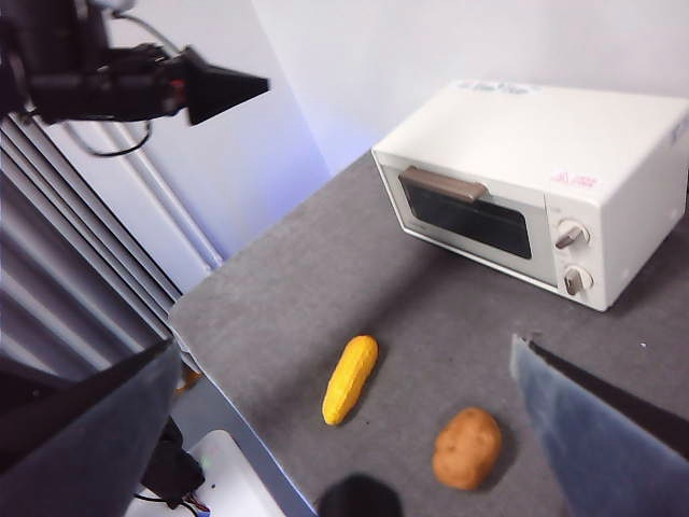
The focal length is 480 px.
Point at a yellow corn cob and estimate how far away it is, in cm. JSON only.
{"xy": [351, 379], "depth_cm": 65.5}
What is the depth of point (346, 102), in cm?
140.8
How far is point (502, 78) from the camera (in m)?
0.937
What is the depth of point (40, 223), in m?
1.354
